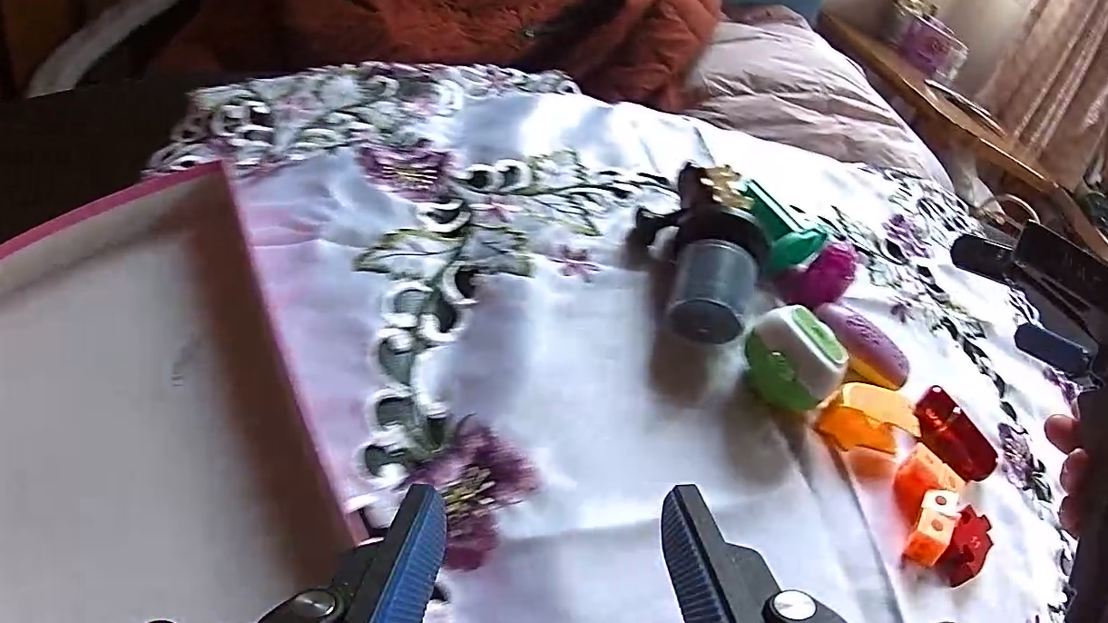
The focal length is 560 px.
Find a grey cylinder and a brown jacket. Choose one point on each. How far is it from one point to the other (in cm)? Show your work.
Grey cylinder: at (712, 290), depth ≈ 26.3 cm
Brown jacket: at (627, 19), depth ≈ 59.0 cm
Offset in the image plane ≈ 37.1 cm
Depth offset = 59.0 - 26.3 = 32.7 cm
Distance = √(offset in the image plane² + depth offset²) = √(37.1² + 32.7²) = 49.5 cm
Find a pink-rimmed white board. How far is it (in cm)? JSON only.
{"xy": [122, 466], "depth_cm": 17.6}
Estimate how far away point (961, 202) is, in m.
0.557
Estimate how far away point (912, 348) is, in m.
0.349
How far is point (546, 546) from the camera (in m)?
0.203
